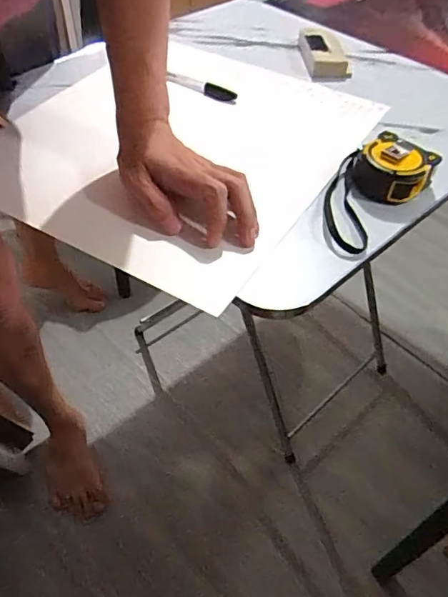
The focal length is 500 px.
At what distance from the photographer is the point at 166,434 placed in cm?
102.8

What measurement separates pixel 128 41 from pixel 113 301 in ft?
2.776

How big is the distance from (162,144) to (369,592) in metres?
0.810

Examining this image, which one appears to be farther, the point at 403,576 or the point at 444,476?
the point at 444,476

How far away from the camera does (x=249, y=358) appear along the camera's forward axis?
1.170m

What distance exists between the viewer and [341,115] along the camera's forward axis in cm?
64.2

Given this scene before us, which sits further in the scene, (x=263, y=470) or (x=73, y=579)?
(x=263, y=470)

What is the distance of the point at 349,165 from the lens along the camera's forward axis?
531 mm

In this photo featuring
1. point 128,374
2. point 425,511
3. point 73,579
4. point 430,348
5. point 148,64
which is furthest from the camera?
point 430,348

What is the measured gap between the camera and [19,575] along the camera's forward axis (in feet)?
2.629

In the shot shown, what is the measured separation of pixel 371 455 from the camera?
40.19 inches

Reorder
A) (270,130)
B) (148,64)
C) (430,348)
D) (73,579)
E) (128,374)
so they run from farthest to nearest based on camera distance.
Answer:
(430,348) → (128,374) → (73,579) → (270,130) → (148,64)

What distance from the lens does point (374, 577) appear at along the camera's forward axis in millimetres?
855

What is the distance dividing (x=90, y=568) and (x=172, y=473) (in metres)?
0.229

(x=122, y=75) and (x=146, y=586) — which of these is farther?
(x=146, y=586)

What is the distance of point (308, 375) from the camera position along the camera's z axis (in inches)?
45.34

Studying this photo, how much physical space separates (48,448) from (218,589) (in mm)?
411

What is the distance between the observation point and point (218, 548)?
34.43 inches

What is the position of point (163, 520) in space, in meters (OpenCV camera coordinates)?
(-0.116, 0.424, 0.913)

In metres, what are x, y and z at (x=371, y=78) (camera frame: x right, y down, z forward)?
(0.190, -0.284, 0.699)

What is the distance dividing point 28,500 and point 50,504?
0.041m

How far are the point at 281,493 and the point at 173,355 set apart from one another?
39.5 centimetres

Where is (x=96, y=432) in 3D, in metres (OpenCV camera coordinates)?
(-0.266, 0.279, 1.005)
